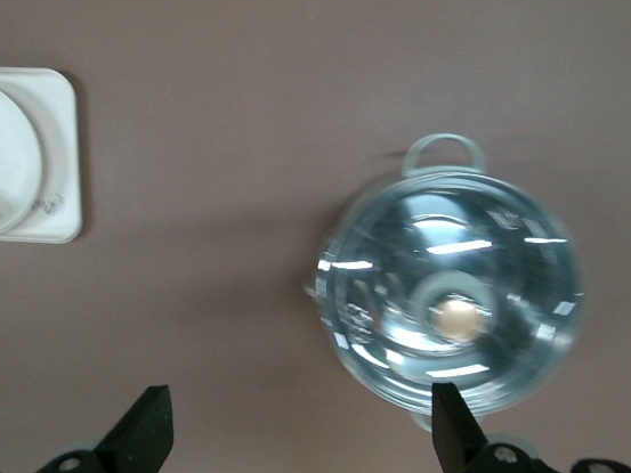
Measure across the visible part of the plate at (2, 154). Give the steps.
True span ~ 18.2 cm
Opposite edges: (2, 92), (2, 231)
Apparent span = 231 - 92 = 139 px
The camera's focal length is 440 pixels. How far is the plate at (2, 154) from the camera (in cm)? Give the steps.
Distance from the camera = focal length * true span / apparent span = 440 * 18.2 / 139 = 57.6 cm
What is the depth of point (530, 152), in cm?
51.9
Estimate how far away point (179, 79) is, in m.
0.542
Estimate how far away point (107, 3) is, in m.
0.536
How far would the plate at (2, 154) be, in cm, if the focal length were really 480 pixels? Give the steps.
Distance from the camera = focal length * true span / apparent span = 480 * 18.2 / 139 = 62.8 cm
